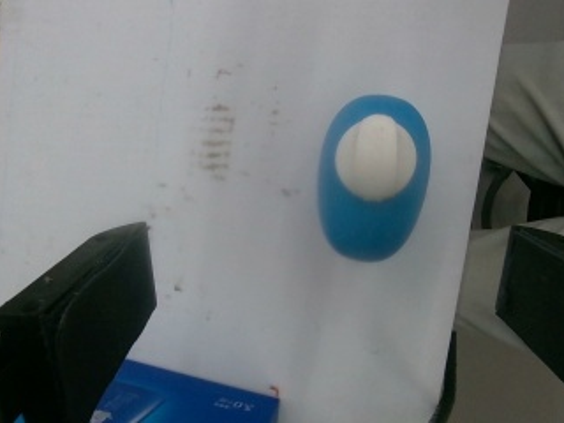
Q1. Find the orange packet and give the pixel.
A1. can't see any orange packet

